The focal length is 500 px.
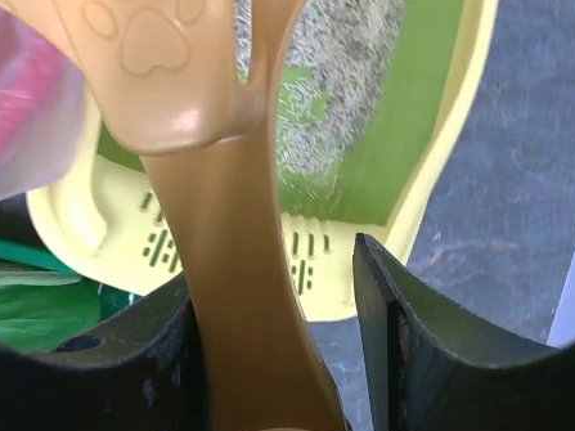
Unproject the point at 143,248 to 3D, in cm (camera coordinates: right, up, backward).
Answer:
(-9.2, -2.1, -32.7)

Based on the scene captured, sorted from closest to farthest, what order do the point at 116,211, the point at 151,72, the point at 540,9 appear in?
1. the point at 151,72
2. the point at 116,211
3. the point at 540,9

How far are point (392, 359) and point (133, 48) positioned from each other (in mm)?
65

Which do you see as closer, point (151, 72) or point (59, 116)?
point (151, 72)

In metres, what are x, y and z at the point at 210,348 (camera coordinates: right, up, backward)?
(-0.014, -0.024, -0.094)

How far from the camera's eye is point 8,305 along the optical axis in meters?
0.328

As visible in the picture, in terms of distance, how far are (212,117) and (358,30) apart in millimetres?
407

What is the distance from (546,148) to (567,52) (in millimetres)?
108

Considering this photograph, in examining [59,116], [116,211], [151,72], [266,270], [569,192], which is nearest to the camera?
[151,72]

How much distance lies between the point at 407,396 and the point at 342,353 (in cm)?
42.5

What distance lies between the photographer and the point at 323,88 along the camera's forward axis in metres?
0.441

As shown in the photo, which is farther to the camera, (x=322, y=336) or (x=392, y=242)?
(x=322, y=336)

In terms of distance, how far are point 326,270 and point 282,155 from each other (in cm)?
11.9

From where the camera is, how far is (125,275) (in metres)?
0.327

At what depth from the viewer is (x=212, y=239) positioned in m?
0.085

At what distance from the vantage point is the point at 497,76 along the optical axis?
50.1 centimetres

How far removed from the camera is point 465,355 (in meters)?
0.065

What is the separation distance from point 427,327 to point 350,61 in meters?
0.396

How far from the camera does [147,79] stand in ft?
0.219

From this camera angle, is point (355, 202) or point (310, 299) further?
point (355, 202)

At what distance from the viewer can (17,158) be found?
0.644 feet

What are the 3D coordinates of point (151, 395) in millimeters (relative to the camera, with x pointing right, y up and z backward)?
(-17, -22, -63)

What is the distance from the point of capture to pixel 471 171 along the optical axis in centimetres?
50.7
